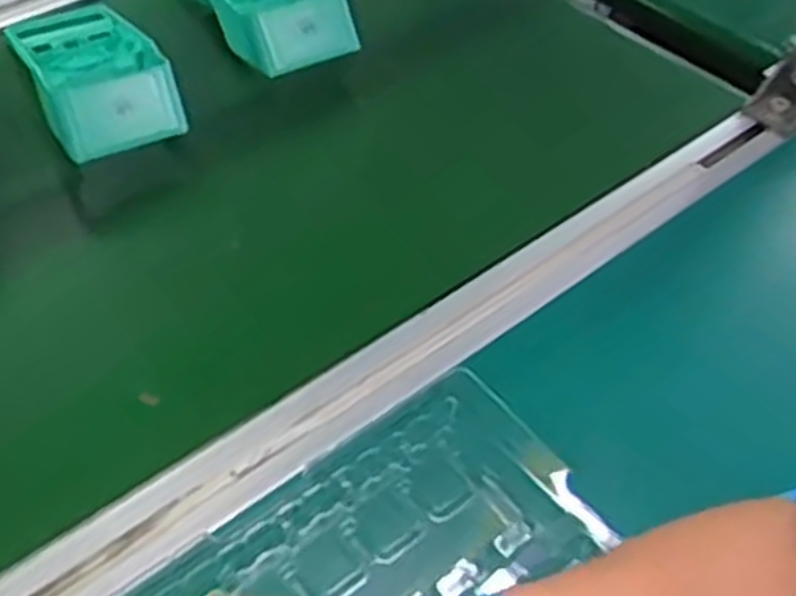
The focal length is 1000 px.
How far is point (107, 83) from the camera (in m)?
0.675
